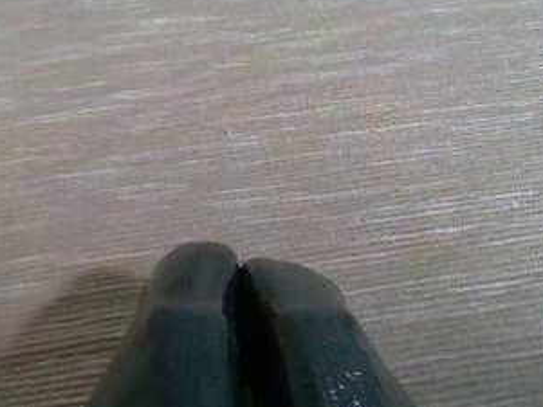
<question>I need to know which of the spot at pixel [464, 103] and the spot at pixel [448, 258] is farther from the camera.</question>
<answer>the spot at pixel [464, 103]</answer>
